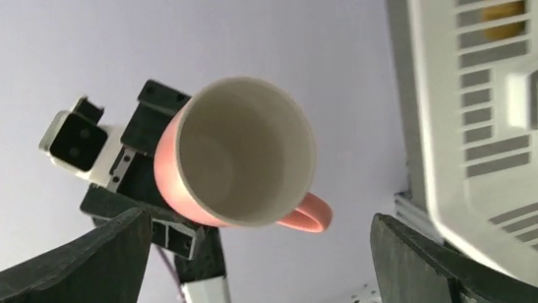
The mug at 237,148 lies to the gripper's left.
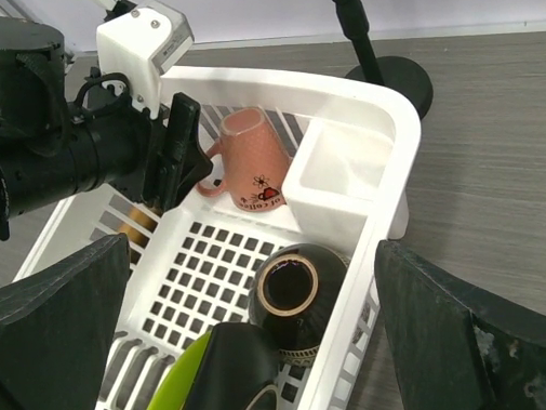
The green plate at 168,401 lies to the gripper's left.
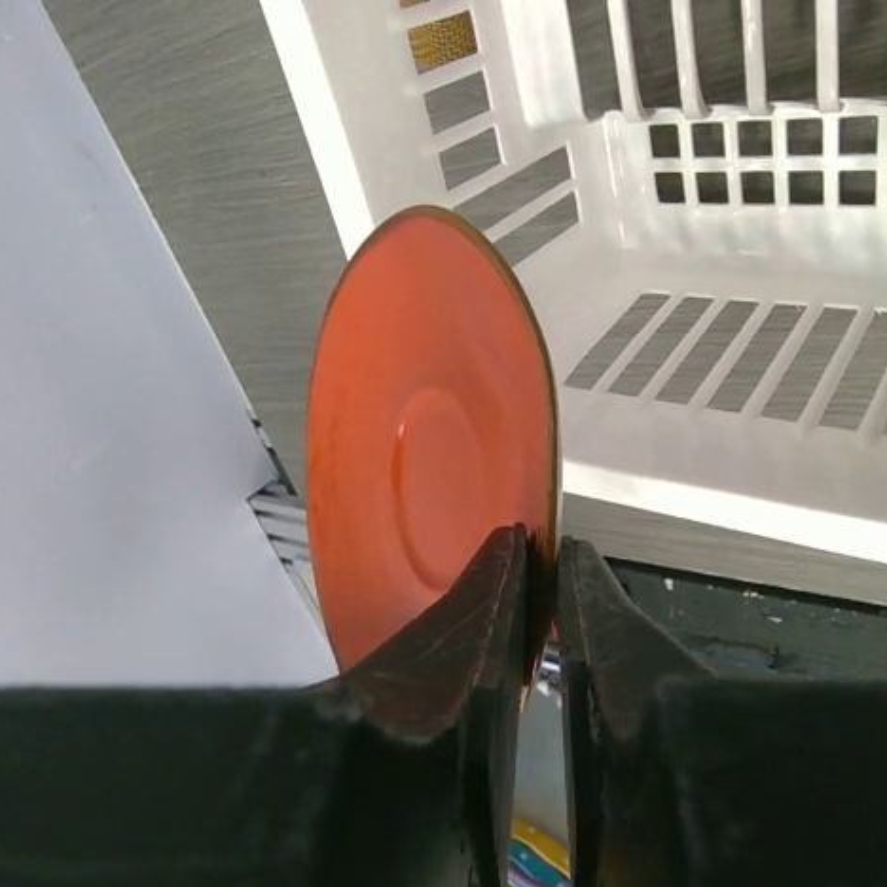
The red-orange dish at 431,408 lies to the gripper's left.
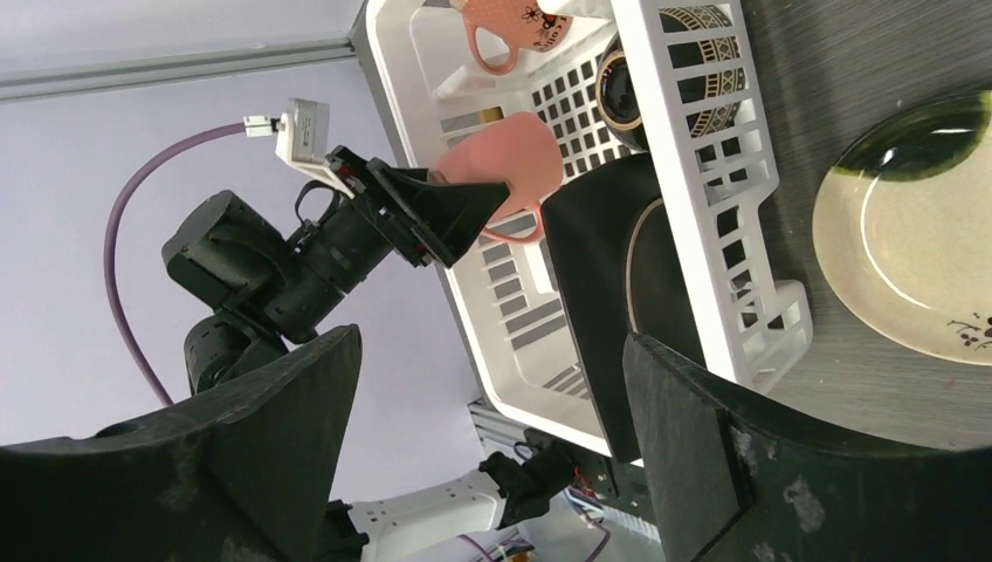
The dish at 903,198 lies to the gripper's right.
